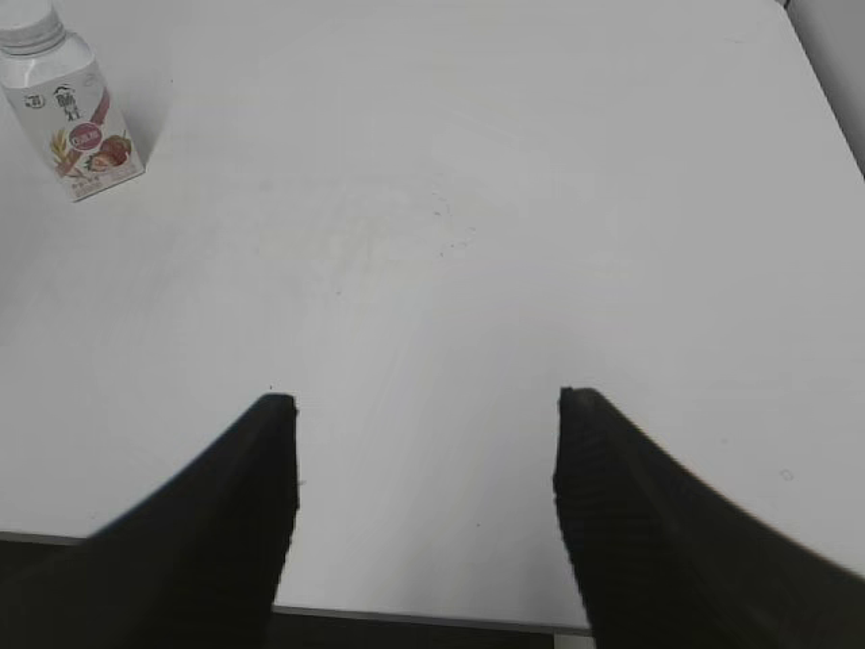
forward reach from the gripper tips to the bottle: 316 millimeters
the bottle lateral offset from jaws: 210 millimeters left
